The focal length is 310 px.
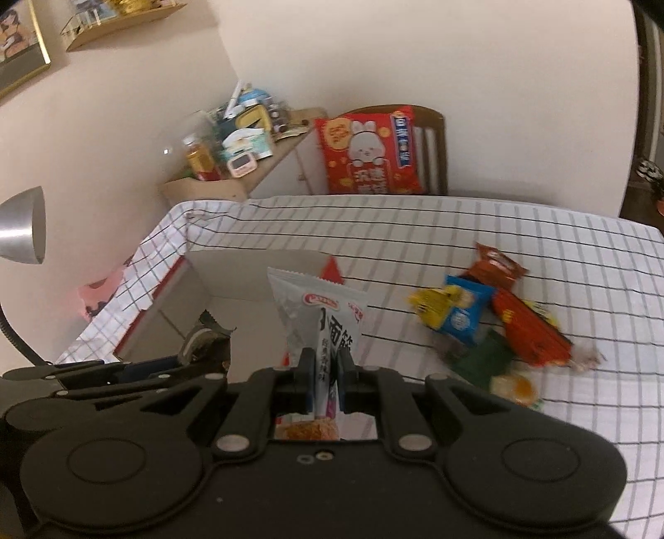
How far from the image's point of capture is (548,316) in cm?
26.3

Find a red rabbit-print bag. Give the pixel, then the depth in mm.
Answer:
(369, 158), 1020 mm

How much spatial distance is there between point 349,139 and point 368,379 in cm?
106.3

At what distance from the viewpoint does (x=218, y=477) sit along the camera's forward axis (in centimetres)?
4.6

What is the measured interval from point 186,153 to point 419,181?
2.704 feet

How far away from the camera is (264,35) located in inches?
35.55

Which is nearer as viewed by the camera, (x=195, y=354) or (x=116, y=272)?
(x=195, y=354)

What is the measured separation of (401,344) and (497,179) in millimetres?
1001

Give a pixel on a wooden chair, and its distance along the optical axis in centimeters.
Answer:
(432,145), 98.4 centimeters

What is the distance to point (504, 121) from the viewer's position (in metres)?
0.856

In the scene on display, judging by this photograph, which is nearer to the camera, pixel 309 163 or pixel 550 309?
pixel 550 309

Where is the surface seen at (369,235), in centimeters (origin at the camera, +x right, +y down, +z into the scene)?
(7.7, -8.5, 53.7)

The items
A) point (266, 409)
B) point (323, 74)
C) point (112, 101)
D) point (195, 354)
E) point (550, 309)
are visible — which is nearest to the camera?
point (266, 409)

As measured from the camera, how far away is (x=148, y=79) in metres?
0.719

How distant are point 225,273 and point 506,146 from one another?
3.477 feet

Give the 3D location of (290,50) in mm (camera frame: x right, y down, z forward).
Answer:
(-139, -896, 935)

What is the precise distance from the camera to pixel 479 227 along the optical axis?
0.476 metres

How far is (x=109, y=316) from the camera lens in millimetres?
569

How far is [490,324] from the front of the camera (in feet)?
1.159

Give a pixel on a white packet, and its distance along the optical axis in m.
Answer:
[319, 307], 0.149 m

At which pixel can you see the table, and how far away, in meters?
(539, 249), 0.405 meters
